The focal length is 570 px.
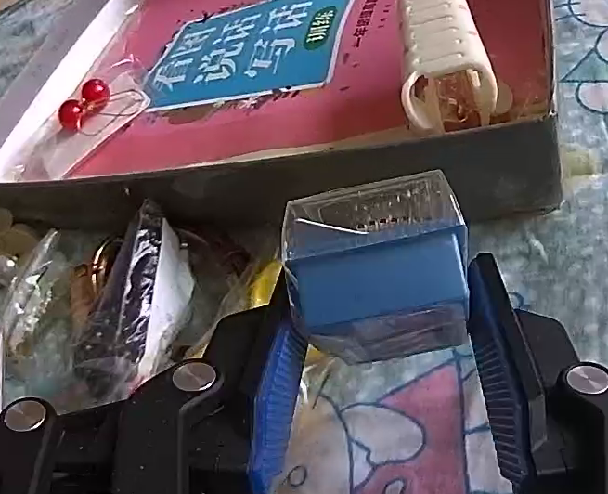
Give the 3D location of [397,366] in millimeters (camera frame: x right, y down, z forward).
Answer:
(28, 38, 174)

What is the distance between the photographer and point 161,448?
0.073 m

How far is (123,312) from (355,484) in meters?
0.091

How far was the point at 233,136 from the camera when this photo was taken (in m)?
0.251

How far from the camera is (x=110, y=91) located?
11.94 inches

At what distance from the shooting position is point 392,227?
0.103 meters

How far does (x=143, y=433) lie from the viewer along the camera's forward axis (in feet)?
0.247

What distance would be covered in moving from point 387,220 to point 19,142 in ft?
0.962

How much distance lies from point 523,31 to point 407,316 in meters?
0.168

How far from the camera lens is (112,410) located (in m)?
0.084

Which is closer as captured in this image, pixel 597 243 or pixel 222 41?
pixel 597 243

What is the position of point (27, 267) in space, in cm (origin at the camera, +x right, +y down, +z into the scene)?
(-12.5, 1.5, 23.8)

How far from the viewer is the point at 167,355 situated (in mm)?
193

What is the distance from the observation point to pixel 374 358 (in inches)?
4.78

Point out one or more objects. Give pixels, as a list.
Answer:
- flat box (301, 182)

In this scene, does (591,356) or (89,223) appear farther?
(89,223)

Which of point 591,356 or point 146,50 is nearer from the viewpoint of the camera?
point 591,356

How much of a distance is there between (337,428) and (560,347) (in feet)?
0.321
